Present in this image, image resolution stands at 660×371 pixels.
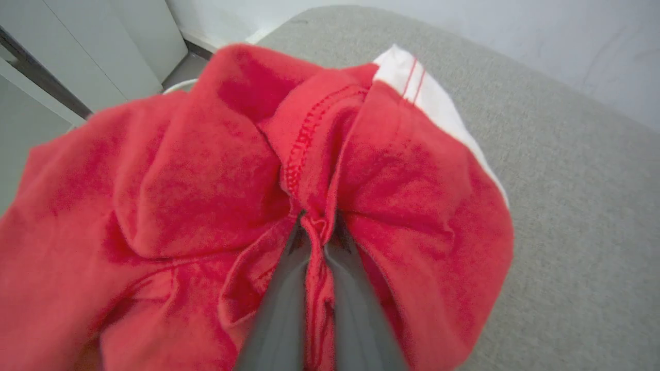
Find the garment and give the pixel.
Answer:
[196,170]

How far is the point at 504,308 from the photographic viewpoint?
12.4 centimetres

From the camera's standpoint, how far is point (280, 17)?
0.487 metres

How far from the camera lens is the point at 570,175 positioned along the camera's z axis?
172mm

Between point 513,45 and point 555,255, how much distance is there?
0.281 meters

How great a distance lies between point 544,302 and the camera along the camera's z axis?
126mm

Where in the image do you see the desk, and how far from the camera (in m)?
(567, 232), 0.147 m

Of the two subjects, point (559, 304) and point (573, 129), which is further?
point (573, 129)

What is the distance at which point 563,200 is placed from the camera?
0.160 m

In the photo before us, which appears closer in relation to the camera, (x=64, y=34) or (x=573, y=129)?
(x=573, y=129)

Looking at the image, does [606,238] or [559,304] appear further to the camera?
[606,238]

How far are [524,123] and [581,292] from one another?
0.126 metres

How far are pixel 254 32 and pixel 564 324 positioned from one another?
0.651 meters

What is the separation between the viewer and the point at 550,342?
116 millimetres

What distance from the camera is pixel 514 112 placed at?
204 mm

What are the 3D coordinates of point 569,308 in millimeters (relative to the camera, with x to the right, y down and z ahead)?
(123, 67, 124)

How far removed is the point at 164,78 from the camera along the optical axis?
0.640 metres

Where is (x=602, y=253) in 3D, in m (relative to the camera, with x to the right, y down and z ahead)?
(0.160, 0.045, 0.141)

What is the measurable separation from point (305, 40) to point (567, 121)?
22.9cm
